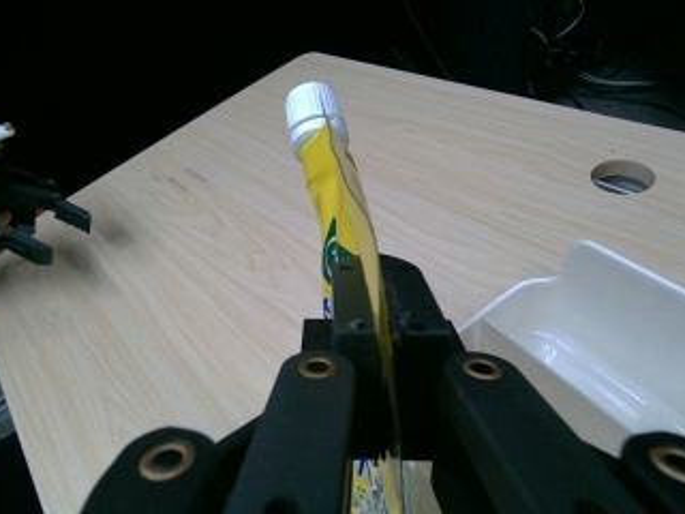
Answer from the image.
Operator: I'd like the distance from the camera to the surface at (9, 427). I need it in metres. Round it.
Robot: 1.18 m
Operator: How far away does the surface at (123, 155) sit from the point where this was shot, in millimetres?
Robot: 1122 mm
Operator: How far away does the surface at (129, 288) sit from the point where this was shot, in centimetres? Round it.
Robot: 47 cm
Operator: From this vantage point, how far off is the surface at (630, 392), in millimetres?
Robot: 283 mm
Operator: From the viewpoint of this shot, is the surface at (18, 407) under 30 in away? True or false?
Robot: true
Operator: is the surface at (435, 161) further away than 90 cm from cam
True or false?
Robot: false
